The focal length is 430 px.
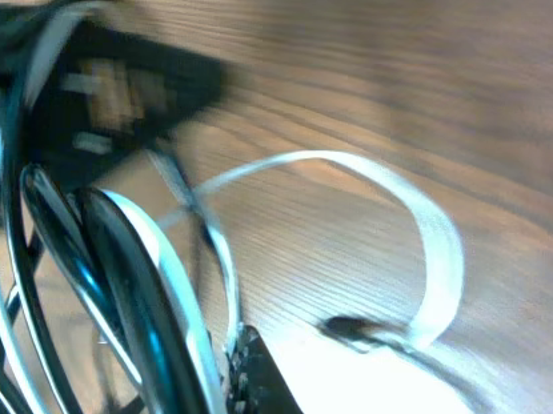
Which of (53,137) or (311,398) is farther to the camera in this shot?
(311,398)

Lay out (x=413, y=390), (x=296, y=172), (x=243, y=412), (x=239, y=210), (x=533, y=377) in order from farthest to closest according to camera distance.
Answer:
(x=239, y=210)
(x=296, y=172)
(x=413, y=390)
(x=533, y=377)
(x=243, y=412)

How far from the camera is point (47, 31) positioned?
12.9 cm

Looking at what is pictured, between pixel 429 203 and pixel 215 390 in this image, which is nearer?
pixel 215 390

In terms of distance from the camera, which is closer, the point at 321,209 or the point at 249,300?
the point at 321,209

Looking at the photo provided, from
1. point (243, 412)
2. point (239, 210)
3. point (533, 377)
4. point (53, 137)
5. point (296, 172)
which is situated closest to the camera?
point (243, 412)

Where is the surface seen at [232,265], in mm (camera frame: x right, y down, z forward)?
(-34, 44, 321)

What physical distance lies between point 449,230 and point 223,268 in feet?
0.515

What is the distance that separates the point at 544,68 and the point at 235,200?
19.8cm

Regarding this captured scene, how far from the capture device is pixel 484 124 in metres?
0.249

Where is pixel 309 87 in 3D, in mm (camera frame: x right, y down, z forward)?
(22, -82, 305)

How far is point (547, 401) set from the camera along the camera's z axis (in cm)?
22.1

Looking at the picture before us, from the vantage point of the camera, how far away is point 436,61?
265 millimetres

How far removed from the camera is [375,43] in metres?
0.285

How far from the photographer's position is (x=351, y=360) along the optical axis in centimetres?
26.9

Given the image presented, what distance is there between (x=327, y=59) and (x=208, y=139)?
109 millimetres

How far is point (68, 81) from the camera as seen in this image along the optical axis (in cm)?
13.8

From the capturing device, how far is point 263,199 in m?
0.314

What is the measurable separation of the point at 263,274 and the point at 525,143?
0.172 metres

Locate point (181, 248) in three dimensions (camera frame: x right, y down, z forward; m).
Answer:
(-0.078, 0.034, 0.348)

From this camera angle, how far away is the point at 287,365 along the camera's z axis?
11.41 inches

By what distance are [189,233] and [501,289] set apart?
0.215 metres

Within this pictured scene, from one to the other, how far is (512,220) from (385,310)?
0.267 ft
